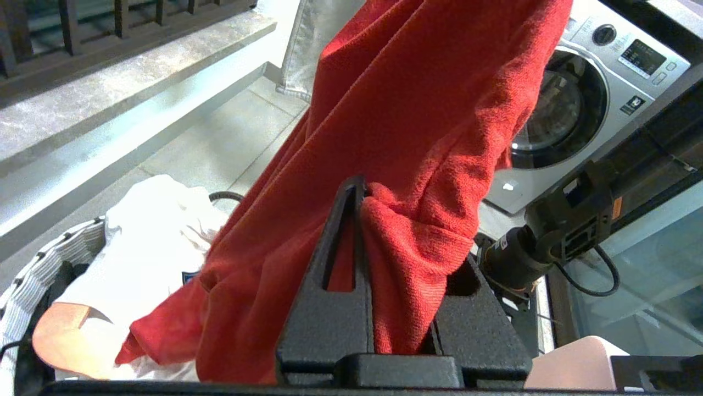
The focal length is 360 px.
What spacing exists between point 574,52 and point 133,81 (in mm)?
1279

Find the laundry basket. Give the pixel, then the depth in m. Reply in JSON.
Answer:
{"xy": [33, 269], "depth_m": 0.501}

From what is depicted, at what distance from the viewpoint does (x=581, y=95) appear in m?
1.26

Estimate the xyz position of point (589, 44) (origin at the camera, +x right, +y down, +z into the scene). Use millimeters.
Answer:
(749, -486, 1125)

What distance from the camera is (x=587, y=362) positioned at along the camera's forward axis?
270mm

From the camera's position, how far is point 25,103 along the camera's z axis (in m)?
0.69

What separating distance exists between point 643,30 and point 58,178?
1.63 metres

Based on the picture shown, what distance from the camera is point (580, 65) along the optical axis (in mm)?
1175

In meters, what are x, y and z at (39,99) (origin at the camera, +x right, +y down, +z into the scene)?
(-0.613, -0.194, 0.702)

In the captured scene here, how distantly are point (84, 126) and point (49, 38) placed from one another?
196 millimetres

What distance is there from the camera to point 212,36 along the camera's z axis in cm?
106.8

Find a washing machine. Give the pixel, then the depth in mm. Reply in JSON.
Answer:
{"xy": [576, 99], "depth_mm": 1283}

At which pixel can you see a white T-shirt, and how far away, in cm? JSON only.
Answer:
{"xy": [148, 242], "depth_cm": 54.4}

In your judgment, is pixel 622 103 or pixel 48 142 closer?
pixel 48 142

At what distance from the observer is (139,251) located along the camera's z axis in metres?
0.53

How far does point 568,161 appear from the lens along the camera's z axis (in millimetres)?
1385

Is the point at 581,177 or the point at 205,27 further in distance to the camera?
the point at 205,27

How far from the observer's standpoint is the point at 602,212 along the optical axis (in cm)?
45.3

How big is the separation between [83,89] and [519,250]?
0.91 metres
